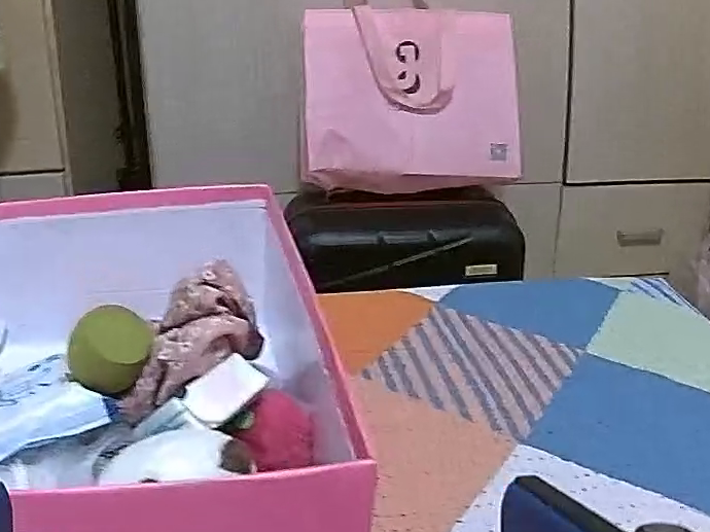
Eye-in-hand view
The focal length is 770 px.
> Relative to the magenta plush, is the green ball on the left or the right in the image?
left
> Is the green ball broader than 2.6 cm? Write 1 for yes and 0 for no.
1
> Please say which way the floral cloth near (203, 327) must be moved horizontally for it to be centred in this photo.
right
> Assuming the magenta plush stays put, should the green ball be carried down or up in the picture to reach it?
down
